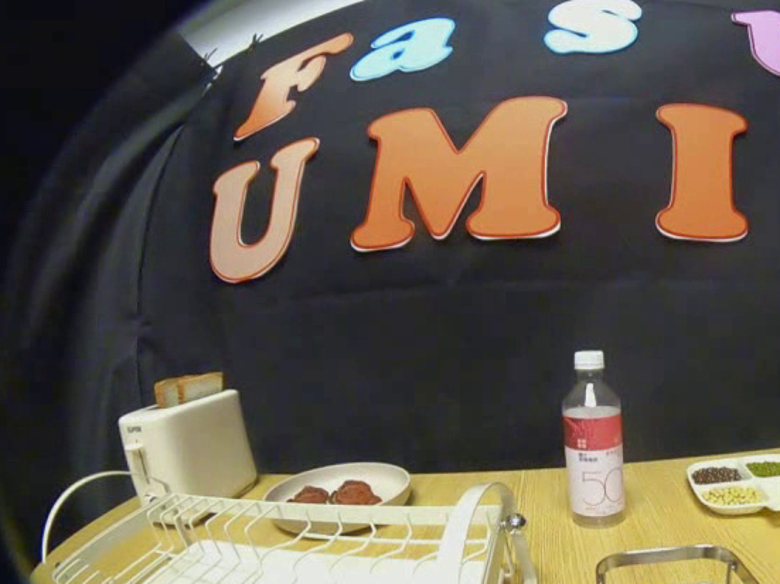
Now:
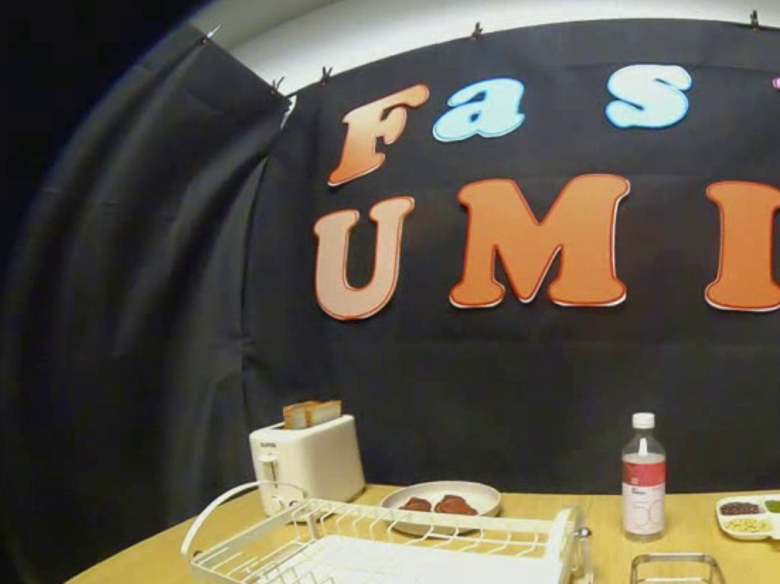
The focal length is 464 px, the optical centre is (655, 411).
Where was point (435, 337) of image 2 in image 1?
[336, 290]
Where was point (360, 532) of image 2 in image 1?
[235, 535]
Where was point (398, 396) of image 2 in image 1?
[294, 364]
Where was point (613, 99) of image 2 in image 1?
[553, 28]
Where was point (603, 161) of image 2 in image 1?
[538, 85]
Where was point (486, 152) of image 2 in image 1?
[405, 86]
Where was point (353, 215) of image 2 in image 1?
[253, 166]
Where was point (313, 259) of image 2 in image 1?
[209, 219]
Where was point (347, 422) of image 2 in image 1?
[228, 397]
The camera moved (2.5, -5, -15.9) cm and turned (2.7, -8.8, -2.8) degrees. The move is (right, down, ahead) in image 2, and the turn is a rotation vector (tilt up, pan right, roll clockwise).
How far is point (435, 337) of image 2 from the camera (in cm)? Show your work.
Same point in image 1: (336, 290)
Lens distortion: too large to triangulate
Depth by eye: about 85.0 cm
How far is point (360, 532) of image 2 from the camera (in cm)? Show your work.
Same point in image 1: (235, 535)
Lens distortion: too large to triangulate
Depth by eye: about 55.7 cm
